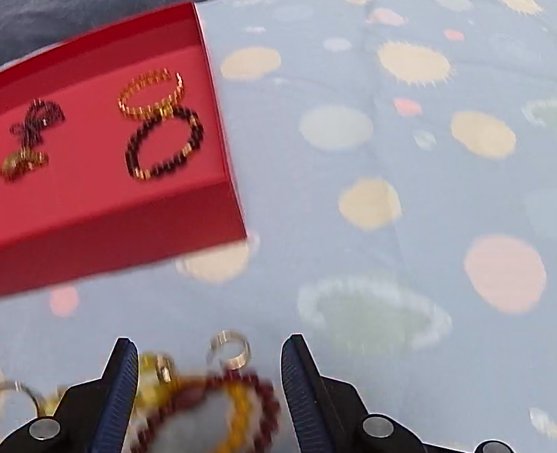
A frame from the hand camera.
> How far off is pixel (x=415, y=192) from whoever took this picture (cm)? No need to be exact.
About 23 centimeters.
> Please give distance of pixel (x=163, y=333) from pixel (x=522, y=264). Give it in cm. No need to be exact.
About 19 centimeters.
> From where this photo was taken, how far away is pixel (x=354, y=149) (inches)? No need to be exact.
Around 10 inches.
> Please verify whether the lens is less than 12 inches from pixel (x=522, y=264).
Yes
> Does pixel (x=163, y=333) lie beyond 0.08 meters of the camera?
Yes
